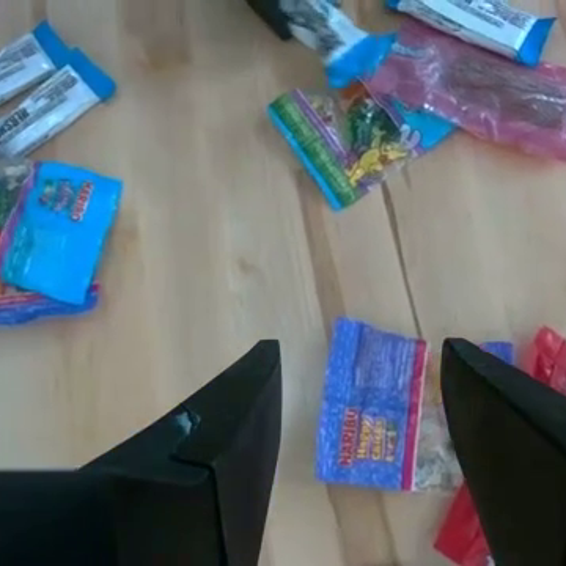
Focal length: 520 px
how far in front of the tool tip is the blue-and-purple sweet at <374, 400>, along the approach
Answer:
About 105 mm along the axis.
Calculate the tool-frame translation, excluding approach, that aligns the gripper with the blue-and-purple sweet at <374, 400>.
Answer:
You'd move 11 mm right and 77 mm down.
